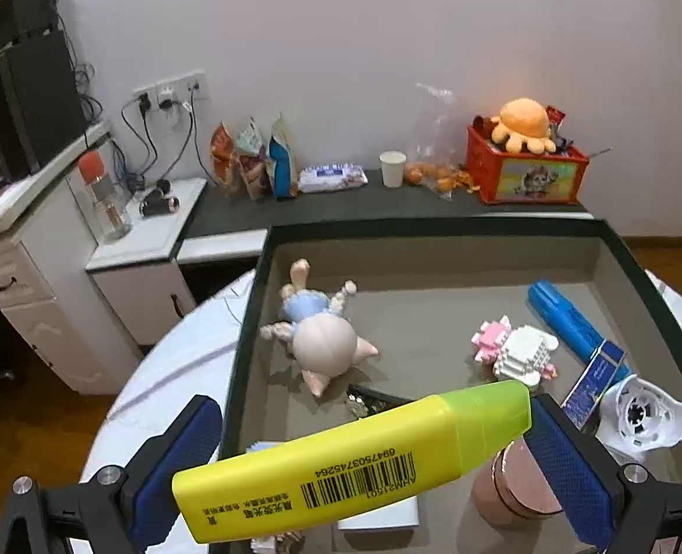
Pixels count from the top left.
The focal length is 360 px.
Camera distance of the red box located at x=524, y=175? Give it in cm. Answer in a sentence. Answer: It's about 87.9 centimeters away.
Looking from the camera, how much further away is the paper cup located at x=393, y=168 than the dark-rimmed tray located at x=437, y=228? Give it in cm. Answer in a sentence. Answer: My estimate is 72.9 centimeters.
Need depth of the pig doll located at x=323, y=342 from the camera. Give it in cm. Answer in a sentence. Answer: It's about 20.7 centimeters away.
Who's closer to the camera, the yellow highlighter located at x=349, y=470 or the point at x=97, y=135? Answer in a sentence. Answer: The nearer one is the yellow highlighter located at x=349, y=470.
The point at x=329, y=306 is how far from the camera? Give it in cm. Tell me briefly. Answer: Maybe 23.8 centimeters.
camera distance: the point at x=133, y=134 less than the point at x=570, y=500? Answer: no
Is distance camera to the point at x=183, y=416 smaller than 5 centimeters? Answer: no
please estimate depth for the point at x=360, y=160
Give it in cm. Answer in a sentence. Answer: It's roughly 109.2 centimeters from the lens.
